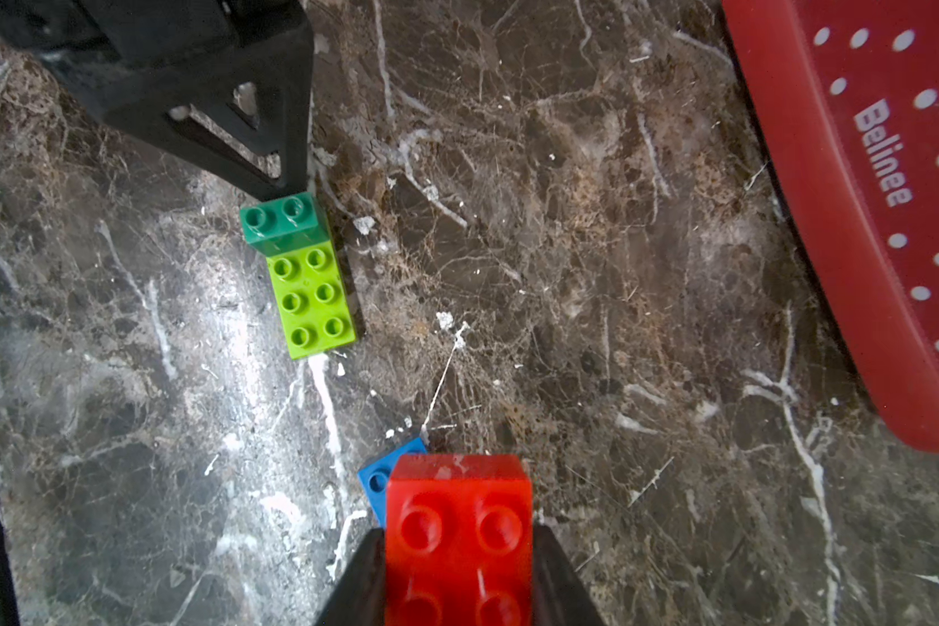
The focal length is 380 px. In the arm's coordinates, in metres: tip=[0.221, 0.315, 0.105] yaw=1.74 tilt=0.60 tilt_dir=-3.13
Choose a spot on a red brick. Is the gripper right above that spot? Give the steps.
Red brick: pixel (459, 558)
Going straight down, the gripper lands at: (462, 547)
Error right in the picture ≈ -0.002 m
Error up in the picture ≈ 0.004 m
Picture right, in the arm's axes = (cos(yaw), sin(yaw)) = (cos(1.74), sin(1.74)) = (-0.168, 0.986)
Picture up, in the arm's axes = (-sin(yaw), cos(yaw)) = (-0.986, -0.168)
Move = error right × picture right + error up × picture up = -0.002 × (-0.168, 0.986) + 0.004 × (-0.986, -0.168) = (-0.004, -0.003) m
New position = tip + move = (0.221, 0.315) + (-0.004, -0.003) = (0.217, 0.312) m
Distance to move = √((-0.004)² + (-0.003)²) = 0.005 m
Lined up (within 0.02 m)? 0.005 < 0.02, so yes
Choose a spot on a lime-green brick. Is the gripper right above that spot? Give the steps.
Lime-green brick: pixel (311, 298)
Going straight down, the gripper lands at: (462, 547)
Error right in the picture ≈ -0.064 m
Error up in the picture ≈ 0.076 m
Picture right, in the arm's axes = (cos(yaw), sin(yaw)) = (cos(1.74), sin(1.74)) = (-0.168, 0.986)
Picture up, in the arm's axes = (-sin(yaw), cos(yaw)) = (-0.986, -0.168)
Move = error right × picture right + error up × picture up = -0.064 × (-0.168, 0.986) + 0.076 × (-0.986, -0.168) = (-0.064, -0.076) m
New position = tip + move = (0.221, 0.315) + (-0.064, -0.076) = (0.157, 0.239) m
Distance to move = √((-0.064)² + (-0.076)²) = 0.099 m
Lined up (within 0.02 m)? 0.099 ≥ 0.02, so no
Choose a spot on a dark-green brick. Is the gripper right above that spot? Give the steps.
Dark-green brick: pixel (281, 223)
Going straight down, the gripper lands at: (462, 547)
Error right in the picture ≈ -0.074 m
Error up in the picture ≈ 0.103 m
Picture right, in the arm's axes = (cos(yaw), sin(yaw)) = (cos(1.74), sin(1.74)) = (-0.168, 0.986)
Picture up, in the arm's axes = (-sin(yaw), cos(yaw)) = (-0.986, -0.168)
Move = error right × picture right + error up × picture up = -0.074 × (-0.168, 0.986) + 0.103 × (-0.986, -0.168) = (-0.089, -0.090) m
New position = tip + move = (0.221, 0.315) + (-0.089, -0.090) = (0.132, 0.225) m
Distance to move = √((-0.089)² + (-0.090)²) = 0.127 m
Lined up (within 0.02 m)? 0.127 ≥ 0.02, so no
